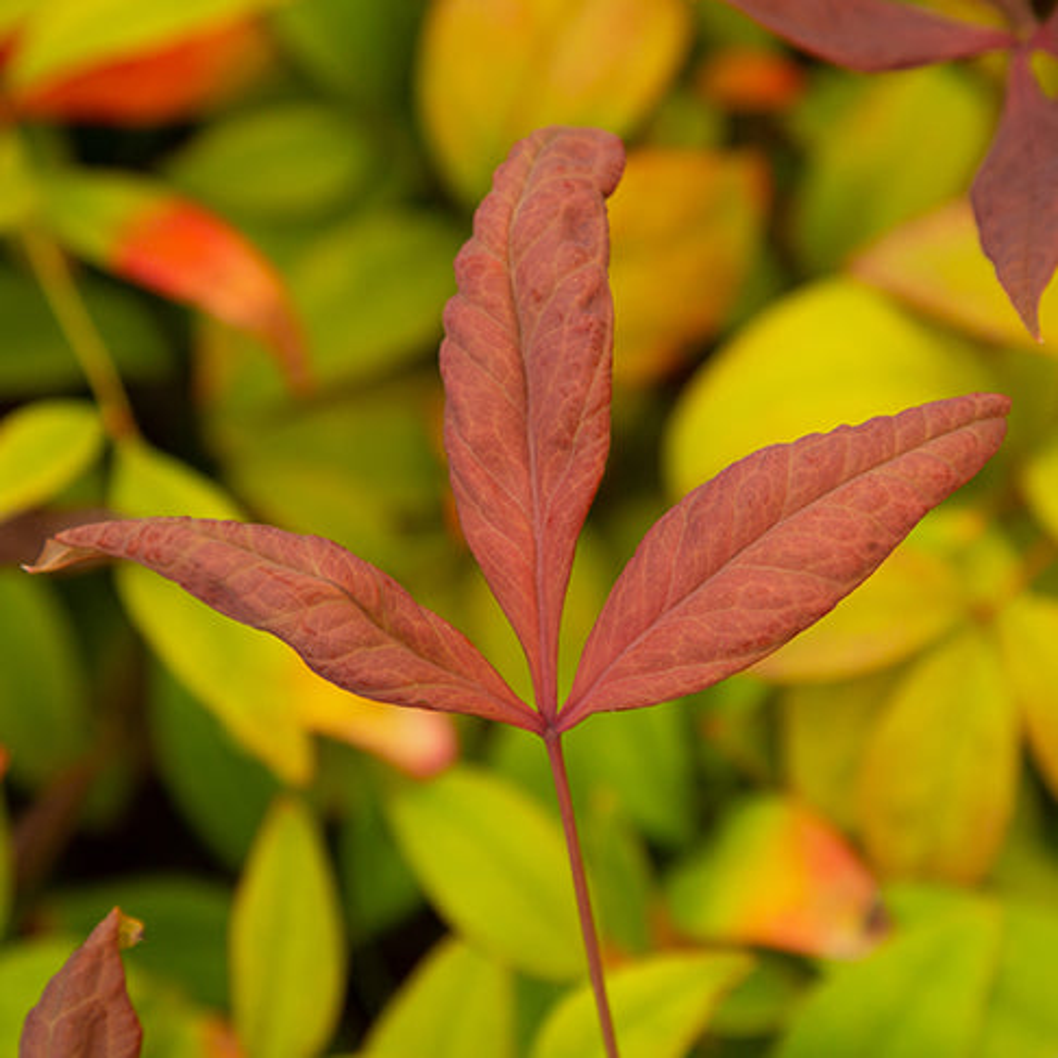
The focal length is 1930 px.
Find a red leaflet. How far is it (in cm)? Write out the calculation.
Position in the image: (532, 377)
Edge pixels: (540, 708), (549, 129)
Size in pixels = √((549 - 540)² + (708 - 129)²) = 579 px
Physical size ≈ 4.5 cm
Depth = focal length · physical size / size in pixels = 1930 · 4.5 / 579 = 15.0 cm
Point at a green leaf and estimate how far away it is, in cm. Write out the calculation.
Position in the image: (199, 630)
Edge pixels: (120, 447), (286, 778)
Size in pixels = √((286 - 120)² + (778 - 447)²) = 370 px
Physical size ≈ 3.9 cm
Depth = focal length · physical size / size in pixels = 1930 · 3.9 / 370 = 20.3 cm
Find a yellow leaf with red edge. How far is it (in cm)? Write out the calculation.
Position in the image: (175, 253)
Edge pixels: (48, 179), (303, 340)
Size in pixels = √((303 - 48)² + (340 - 179)²) = 302 px
Physical size ≈ 3.5 cm
Depth = focal length · physical size / size in pixels = 1930 · 3.5 / 302 = 22.4 cm
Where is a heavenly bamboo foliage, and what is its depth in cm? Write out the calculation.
Position in the image: (549, 488)
Edge pixels: (33, 567), (1000, 436)
Size in pixels = √((1000 - 33)² + (567 - 436)²) = 976 px
Physical size ≈ 7.4 cm
Depth = focal length · physical size / size in pixels = 1930 · 7.4 / 976 = 14.6 cm
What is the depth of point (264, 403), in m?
0.25
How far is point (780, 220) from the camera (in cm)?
25.5
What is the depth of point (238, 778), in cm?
23.5
